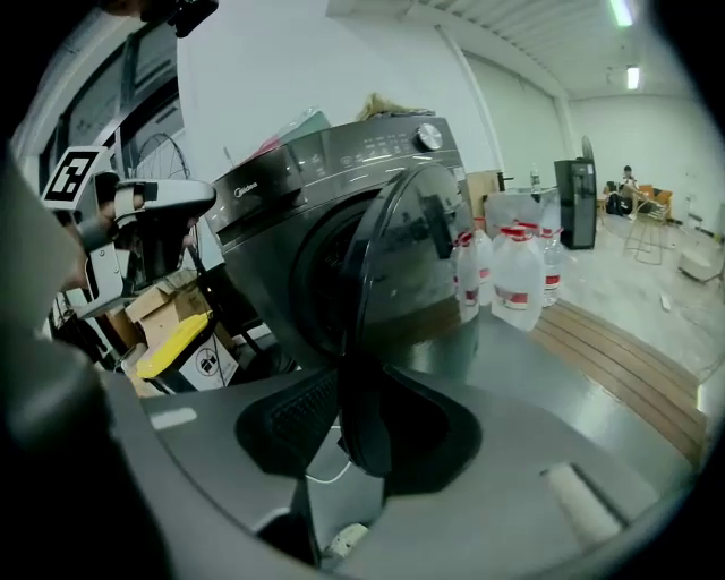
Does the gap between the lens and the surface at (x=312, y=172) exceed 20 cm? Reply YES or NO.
YES.

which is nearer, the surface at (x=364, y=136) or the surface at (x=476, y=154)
The surface at (x=364, y=136).

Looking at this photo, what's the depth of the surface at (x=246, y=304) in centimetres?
About 135.3 cm.

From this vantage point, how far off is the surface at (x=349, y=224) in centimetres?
About 32.3 cm.

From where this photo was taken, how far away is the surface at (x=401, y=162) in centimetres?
About 29.6 cm.

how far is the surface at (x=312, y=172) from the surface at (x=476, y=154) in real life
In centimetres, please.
About 163.5 cm.

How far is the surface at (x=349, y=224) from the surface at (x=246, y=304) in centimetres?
About 147.0 cm.

